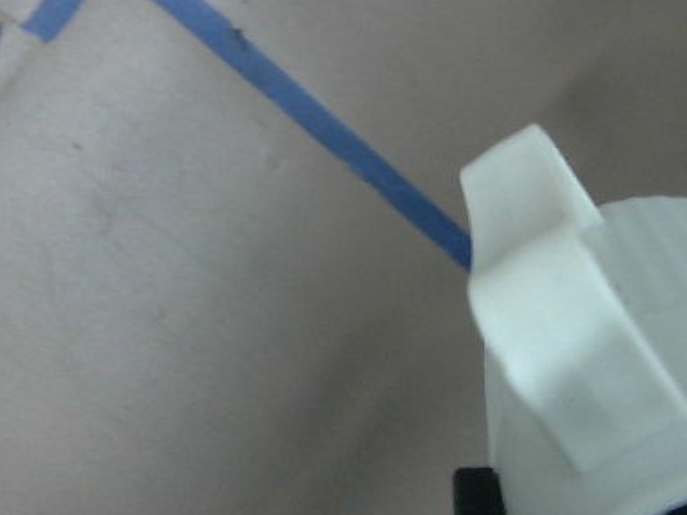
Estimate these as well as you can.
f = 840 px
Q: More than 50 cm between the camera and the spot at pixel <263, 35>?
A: no
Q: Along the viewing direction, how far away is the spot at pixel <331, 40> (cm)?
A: 26.7 cm
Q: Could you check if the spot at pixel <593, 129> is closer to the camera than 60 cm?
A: yes
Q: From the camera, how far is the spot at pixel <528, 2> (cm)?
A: 25.8 cm
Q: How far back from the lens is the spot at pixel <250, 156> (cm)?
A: 28.1 cm
